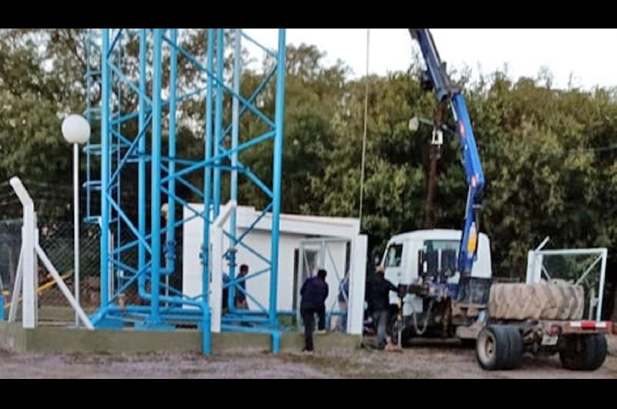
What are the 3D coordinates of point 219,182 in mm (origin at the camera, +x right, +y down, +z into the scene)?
(-1564, -386, 13820)

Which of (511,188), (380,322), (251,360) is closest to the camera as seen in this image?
(251,360)

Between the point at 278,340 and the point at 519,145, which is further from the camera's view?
the point at 519,145

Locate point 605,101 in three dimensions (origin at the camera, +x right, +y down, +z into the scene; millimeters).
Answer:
(9083, -3154, 24109)

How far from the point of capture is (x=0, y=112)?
25781 millimetres

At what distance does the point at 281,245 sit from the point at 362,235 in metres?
3.68

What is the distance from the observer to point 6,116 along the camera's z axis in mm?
25781

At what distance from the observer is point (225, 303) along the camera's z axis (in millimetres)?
14367

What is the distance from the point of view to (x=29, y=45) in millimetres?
27266

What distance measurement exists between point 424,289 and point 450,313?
2.62 feet

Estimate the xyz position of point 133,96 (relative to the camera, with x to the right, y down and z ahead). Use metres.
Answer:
(-6.09, -3.75, 27.44)

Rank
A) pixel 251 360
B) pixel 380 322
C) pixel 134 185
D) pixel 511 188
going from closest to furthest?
pixel 251 360, pixel 380 322, pixel 511 188, pixel 134 185

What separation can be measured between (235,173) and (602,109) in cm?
1457

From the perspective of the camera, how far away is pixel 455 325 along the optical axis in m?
14.5

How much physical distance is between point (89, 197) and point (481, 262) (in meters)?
8.14

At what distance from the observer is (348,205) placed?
77.5ft

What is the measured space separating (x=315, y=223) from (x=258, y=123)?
38.5 feet

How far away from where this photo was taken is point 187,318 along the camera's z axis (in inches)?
505

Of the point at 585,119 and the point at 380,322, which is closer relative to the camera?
the point at 380,322

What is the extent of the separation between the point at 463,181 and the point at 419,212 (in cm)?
165

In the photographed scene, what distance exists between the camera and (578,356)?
12.8m

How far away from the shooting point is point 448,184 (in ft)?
77.0

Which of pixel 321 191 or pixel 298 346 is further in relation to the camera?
pixel 321 191
